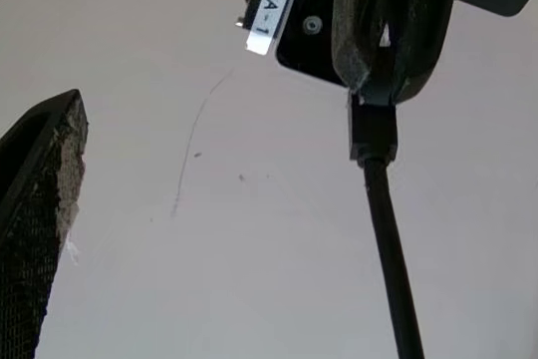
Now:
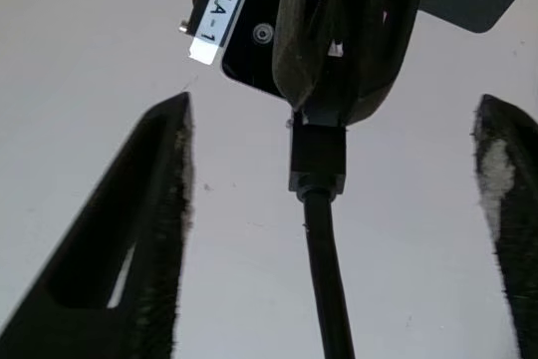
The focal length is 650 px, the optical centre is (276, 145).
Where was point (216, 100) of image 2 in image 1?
[251, 94]
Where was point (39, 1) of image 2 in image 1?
[81, 2]
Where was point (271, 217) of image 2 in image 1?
[305, 207]
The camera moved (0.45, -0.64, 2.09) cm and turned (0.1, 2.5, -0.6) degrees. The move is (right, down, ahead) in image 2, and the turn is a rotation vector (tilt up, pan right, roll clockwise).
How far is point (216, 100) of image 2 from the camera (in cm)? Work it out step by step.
Same point in image 1: (251, 94)
Lens distortion: small
With the camera's turn undone = (251, 94) rotated by (-0.1, -2.5, 0.6) degrees = (223, 95)
Shift in x = 223 - 216 = 7 px, too small to triangulate
Estimated depth ~ 60.9 cm
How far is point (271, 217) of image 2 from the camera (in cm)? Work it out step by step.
Same point in image 1: (305, 207)
Lens distortion: small
With the camera's turn undone = (305, 207) rotated by (-0.1, -2.5, 0.6) degrees = (276, 208)
Shift in y = 208 - 217 = -9 px, too small to triangulate
Estimated depth ~ 58.5 cm
